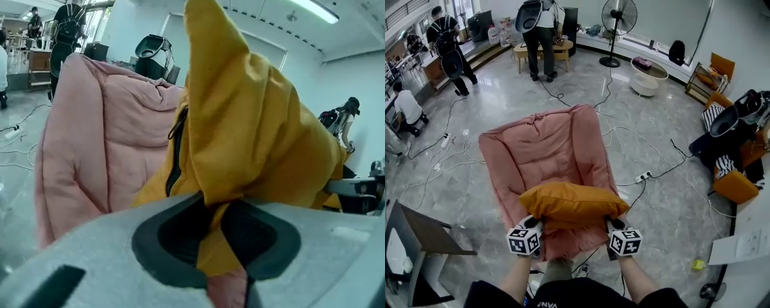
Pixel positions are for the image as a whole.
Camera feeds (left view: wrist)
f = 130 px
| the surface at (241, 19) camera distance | 194 cm. |
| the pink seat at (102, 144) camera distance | 34 cm. |
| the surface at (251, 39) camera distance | 224 cm. |
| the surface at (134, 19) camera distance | 252 cm. |
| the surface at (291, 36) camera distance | 175 cm. |
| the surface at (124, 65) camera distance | 279 cm. |
